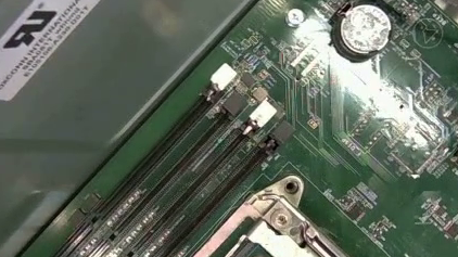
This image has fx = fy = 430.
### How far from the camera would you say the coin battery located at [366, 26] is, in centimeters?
17.1cm.

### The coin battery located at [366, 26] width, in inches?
0.9in.

